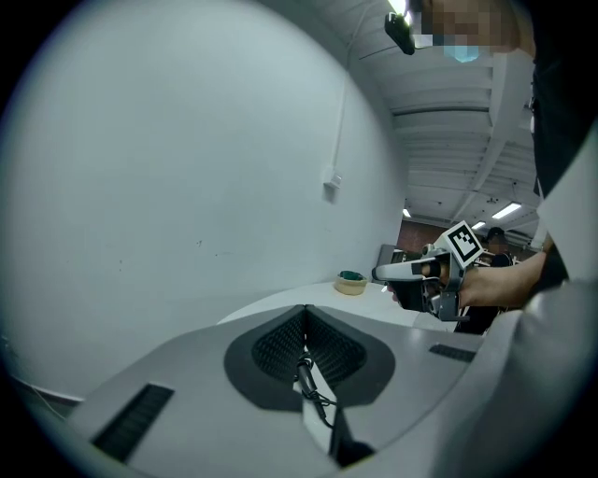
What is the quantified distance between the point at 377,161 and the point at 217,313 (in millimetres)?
1469

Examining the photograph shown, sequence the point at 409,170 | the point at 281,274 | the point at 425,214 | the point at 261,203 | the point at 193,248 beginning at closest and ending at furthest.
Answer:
the point at 193,248 < the point at 261,203 < the point at 281,274 < the point at 409,170 < the point at 425,214

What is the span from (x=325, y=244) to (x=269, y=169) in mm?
490

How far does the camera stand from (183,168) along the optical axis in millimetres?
309

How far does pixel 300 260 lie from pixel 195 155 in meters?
0.59

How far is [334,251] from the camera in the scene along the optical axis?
868 mm

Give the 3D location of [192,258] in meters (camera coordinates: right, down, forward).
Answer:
(-0.336, 0.065, 0.373)

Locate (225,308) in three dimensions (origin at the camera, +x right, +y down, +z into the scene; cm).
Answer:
(-28.5, 27.3, 47.0)

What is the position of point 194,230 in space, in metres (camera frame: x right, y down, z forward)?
(-0.317, -0.022, 0.367)

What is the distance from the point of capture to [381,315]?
0.56 metres

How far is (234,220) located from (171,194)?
0.21m

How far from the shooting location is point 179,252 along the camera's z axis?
1.137ft

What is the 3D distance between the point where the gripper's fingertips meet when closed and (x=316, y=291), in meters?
0.64

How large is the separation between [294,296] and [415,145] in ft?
8.38

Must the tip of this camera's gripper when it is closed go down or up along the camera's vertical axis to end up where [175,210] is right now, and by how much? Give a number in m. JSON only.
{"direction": "up", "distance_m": 0.130}

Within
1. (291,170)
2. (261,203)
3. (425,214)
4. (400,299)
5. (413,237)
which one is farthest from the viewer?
(413,237)

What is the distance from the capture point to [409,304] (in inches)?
7.68

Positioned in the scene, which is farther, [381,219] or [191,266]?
[381,219]

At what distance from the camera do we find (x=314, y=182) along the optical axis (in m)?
0.64

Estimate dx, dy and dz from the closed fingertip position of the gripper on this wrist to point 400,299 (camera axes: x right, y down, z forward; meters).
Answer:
(0.171, 0.058, 0.100)

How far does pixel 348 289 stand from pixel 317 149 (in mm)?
738

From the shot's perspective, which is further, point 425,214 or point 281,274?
point 425,214

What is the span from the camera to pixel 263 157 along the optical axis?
1.501ft

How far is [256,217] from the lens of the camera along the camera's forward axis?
0.49m

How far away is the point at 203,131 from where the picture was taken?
0.31 metres

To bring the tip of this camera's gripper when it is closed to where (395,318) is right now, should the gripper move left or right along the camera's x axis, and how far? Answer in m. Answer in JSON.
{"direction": "right", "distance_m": 0.434}

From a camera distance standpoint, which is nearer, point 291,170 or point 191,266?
point 191,266
